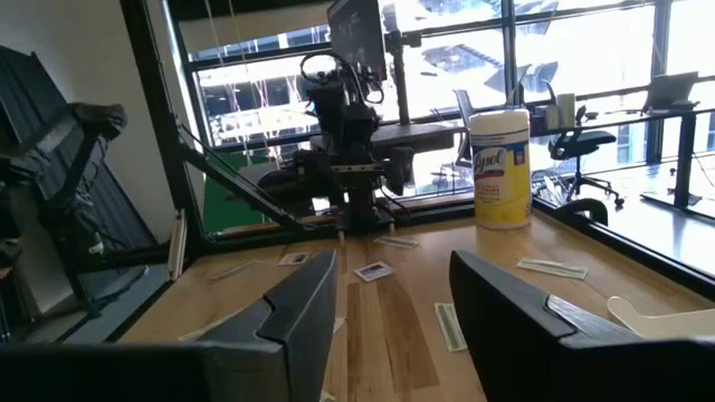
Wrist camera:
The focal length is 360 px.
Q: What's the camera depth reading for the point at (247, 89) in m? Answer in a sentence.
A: The point at (247, 89) sits about 3.40 metres away.
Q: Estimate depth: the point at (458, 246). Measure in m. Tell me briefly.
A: Close to 0.63 metres.
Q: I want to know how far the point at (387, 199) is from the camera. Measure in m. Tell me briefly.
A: Estimated at 0.83 metres.
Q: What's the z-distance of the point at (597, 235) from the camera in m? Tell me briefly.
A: 0.58 metres from the camera.
